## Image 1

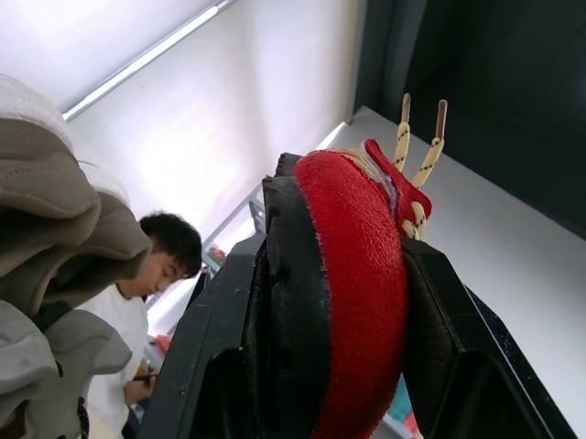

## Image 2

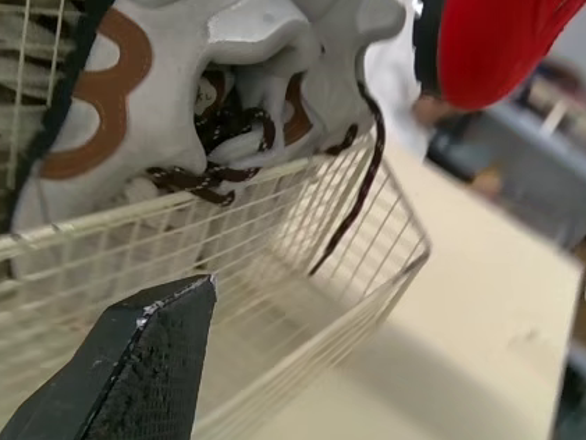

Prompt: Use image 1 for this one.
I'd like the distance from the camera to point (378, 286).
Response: Approximately 0.067 meters.

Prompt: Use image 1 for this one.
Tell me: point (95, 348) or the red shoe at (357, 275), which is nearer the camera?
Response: The red shoe at (357, 275).

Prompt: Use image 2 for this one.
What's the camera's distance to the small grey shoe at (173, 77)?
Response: Approximately 0.189 meters.

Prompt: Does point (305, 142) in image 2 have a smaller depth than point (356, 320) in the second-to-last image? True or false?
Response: False.

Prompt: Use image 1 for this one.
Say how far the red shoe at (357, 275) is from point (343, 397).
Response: Approximately 0.022 meters.

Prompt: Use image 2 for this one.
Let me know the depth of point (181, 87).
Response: Approximately 0.190 meters.

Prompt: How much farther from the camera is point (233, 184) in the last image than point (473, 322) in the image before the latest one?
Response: 0.152 meters.

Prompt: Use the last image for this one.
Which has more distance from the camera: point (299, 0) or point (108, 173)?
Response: Point (299, 0).

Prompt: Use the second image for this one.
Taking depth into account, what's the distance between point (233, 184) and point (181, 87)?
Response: Approximately 0.041 meters.

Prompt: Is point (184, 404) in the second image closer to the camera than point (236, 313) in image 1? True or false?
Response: False.

